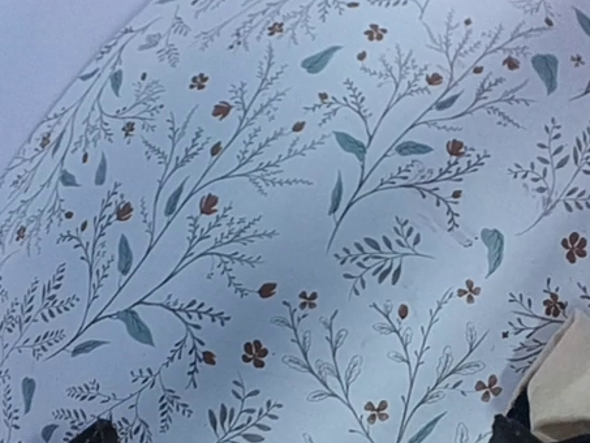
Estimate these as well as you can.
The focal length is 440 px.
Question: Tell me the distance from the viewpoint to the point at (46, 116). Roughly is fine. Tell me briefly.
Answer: It's about 394 millimetres away.

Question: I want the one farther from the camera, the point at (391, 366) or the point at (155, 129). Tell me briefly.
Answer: The point at (155, 129), by depth.

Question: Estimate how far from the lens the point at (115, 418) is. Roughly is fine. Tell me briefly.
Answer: The camera is 271 millimetres from the point at (115, 418).

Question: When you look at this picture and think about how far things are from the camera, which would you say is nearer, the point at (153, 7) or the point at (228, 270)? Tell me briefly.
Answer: Going with the point at (228, 270).

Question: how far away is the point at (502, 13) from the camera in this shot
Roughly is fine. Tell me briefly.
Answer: 275 millimetres.

